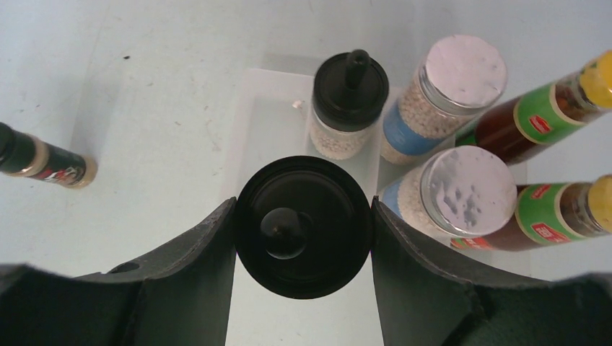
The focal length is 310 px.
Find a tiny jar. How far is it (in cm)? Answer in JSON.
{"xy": [457, 86], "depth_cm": 20.6}
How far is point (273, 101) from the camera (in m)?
0.37
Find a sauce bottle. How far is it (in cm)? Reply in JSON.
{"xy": [523, 125], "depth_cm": 22.1}
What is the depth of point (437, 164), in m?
0.20
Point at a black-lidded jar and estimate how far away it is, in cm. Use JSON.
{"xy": [32, 158], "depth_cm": 26.8}
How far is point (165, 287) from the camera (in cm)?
6.6
